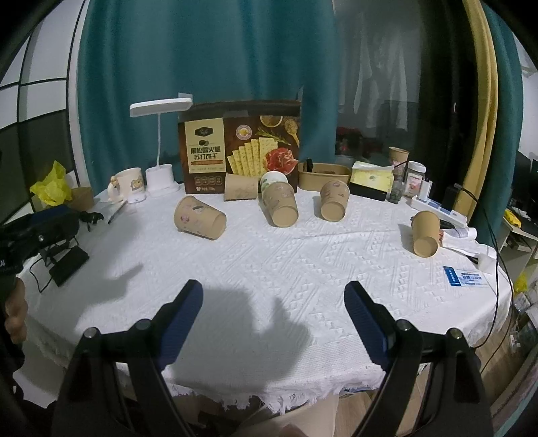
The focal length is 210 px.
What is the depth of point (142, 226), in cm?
41.5
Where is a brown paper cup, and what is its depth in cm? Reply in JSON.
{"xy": [197, 217], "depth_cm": 35.8}
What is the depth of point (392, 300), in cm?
25.1
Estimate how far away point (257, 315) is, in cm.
24.5
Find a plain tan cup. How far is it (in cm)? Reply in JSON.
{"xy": [335, 192], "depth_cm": 43.6}
